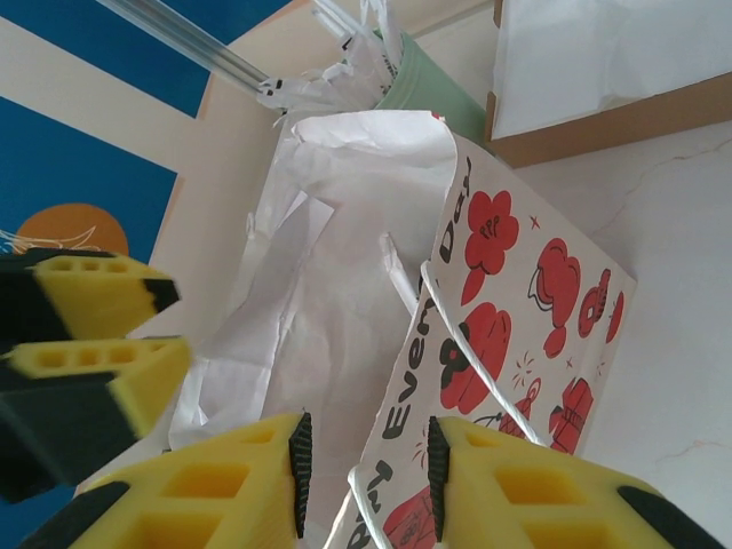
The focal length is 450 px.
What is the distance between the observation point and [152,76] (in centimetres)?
77.2

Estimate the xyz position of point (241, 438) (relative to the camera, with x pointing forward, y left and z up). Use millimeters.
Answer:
(78, 21, -29)

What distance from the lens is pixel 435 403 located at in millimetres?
196

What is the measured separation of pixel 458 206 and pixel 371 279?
6.21 inches

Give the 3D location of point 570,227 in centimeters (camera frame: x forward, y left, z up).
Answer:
(25.2, -11.6, 2.7)

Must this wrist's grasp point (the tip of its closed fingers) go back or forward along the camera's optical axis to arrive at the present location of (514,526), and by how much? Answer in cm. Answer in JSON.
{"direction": "back", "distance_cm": 3.8}

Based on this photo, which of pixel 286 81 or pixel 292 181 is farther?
pixel 286 81

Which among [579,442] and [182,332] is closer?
[579,442]

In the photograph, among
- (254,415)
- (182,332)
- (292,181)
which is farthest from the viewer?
(182,332)

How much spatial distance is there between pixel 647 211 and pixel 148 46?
79.9cm

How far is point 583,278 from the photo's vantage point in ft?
0.900

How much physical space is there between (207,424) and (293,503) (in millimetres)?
203

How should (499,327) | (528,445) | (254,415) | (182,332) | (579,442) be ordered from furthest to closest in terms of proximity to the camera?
1. (182,332)
2. (579,442)
3. (254,415)
4. (499,327)
5. (528,445)

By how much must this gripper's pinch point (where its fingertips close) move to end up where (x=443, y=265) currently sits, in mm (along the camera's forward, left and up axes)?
(82, -30, 37)

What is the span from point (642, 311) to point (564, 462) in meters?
0.320

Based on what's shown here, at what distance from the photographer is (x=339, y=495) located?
308mm

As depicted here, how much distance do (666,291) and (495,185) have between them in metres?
0.217

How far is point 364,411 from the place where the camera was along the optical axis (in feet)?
1.118

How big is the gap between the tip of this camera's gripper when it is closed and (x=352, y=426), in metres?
0.252

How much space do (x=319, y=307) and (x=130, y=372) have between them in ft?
0.489

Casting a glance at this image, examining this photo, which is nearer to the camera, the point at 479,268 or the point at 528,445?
the point at 528,445

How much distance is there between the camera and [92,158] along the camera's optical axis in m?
0.716

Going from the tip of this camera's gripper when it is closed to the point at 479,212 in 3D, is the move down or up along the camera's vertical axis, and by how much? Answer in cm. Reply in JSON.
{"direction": "up", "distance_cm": 6.0}

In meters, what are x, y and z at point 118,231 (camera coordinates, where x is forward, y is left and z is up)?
(0.748, 0.411, 0.072)

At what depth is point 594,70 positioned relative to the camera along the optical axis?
1.206ft

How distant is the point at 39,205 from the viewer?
671mm

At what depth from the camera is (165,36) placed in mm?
774
